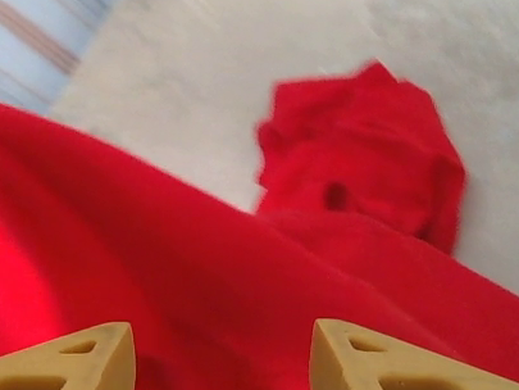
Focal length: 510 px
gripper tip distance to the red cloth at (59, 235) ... 58 mm
